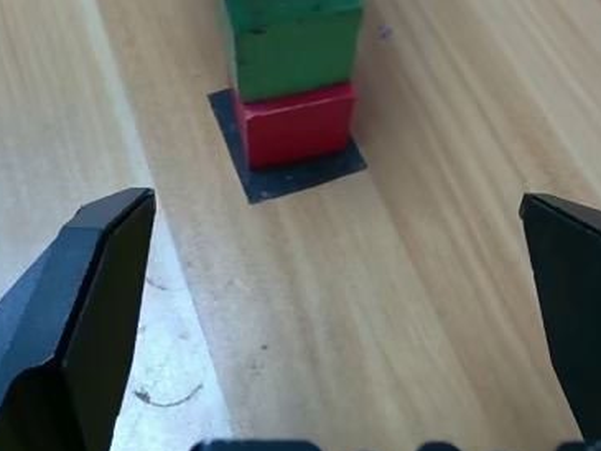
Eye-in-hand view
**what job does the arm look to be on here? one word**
Stacking

**What's the as-the-crow-flies distance from the point at [181, 127] to the point at [532, 73]? Give it in cm. No need to be exact.**
15 cm

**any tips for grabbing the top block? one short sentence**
Grip it squarely by opposite sides and lift straight up so the one below doesn't shift.

**how far away is the green block seen at [293, 33] from the point at [177, 354]
Give it in cm. No need to be exact.**
12 cm

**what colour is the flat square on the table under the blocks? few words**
black or dark grey

**I'd like the distance from the camera to the green block seen at [293, 33]. Give it in cm. No need to be exact.**
20 cm

**The point at [532, 73] is how far from the camera? Give it in cm. No need to be exact.**
28 cm

